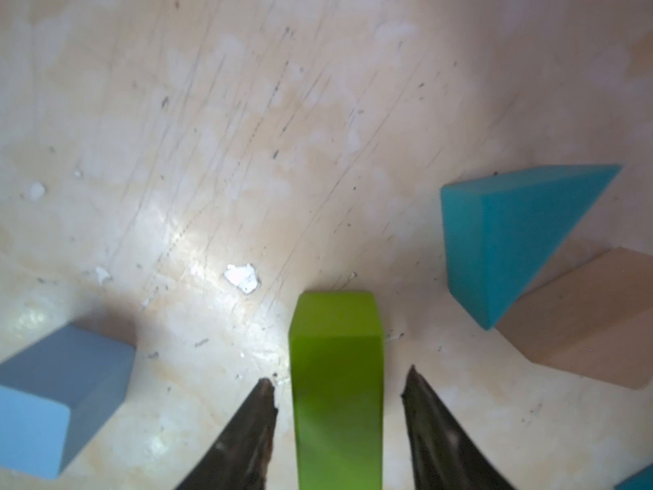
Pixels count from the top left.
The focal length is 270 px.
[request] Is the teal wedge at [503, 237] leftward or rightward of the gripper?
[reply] Right, no doubt.
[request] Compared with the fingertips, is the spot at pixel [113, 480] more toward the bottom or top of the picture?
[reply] The spot at pixel [113, 480] is nearer the bottom of the picture than the fingertips.
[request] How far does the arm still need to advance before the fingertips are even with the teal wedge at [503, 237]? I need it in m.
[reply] Roughly 0.011 meters.
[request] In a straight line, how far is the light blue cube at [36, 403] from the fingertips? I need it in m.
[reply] The gap is 0.097 meters.
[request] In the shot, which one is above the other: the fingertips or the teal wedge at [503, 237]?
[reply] The teal wedge at [503, 237] appears above the fingertips in the shot.
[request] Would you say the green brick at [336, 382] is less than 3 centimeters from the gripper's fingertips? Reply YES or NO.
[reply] YES
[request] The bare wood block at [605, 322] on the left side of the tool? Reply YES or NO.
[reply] NO
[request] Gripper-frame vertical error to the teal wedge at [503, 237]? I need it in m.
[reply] Shift 0.051 meters up.
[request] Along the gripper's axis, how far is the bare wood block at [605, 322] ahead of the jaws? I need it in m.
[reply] Around 0.007 meters forward.
